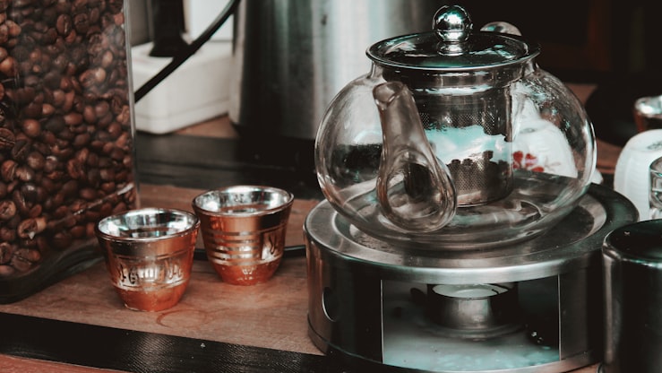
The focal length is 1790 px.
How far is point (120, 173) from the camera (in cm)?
108.7
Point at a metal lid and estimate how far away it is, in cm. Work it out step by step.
Pixel: (451, 47)
Edge pixels: (367, 50), (536, 45)
Span in pixels = √((536 − 367)² + (50 − 45)²) = 169 px
Physical span ≈ 8.6 cm
Depth = focal length × physical span / span in pixels = 1790 × 8.6 / 169 = 91.1 cm
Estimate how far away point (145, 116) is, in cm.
136.0
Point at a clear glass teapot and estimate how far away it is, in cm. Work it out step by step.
Pixel: (455, 140)
Edge pixels: (315, 145), (592, 137)
Span in pixels = √((592 − 315)² + (145 − 137)²) = 277 px
Physical span ≈ 14.3 cm
Depth = focal length × physical span / span in pixels = 1790 × 14.3 / 277 = 92.4 cm
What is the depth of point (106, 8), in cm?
106.7
